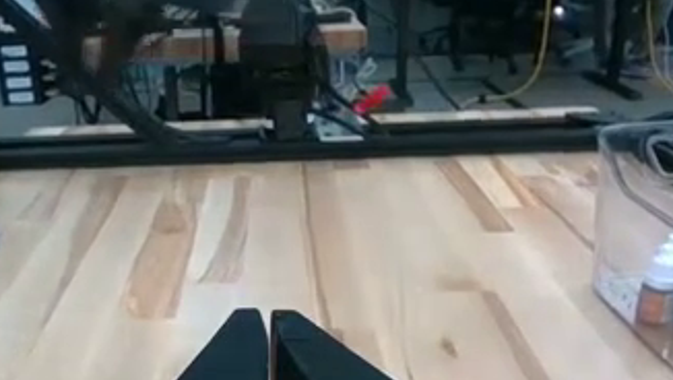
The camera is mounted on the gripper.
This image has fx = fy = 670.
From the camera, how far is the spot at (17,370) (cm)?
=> 38.0 cm
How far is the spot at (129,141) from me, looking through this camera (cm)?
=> 76.7 cm
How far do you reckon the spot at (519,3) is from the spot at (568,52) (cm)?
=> 40.3 cm
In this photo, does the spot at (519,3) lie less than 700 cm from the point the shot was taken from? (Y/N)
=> Y
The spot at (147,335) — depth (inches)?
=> 16.7 in
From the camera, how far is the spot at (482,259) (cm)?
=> 53.6 cm
